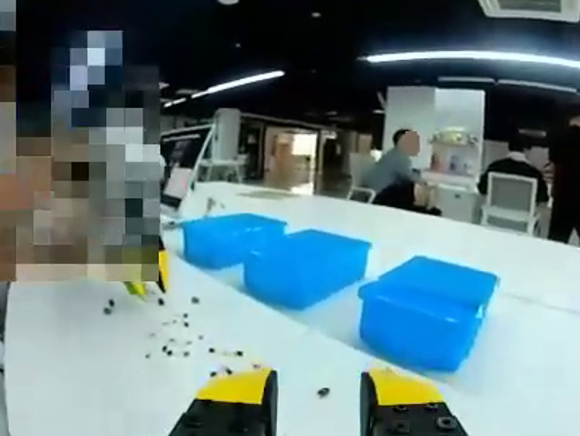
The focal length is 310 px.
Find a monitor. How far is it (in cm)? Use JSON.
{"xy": [182, 145], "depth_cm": 76.2}
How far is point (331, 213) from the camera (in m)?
0.990
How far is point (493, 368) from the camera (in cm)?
24.2
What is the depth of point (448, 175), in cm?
374.6
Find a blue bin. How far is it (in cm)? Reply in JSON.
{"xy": [299, 269], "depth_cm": 34.5}
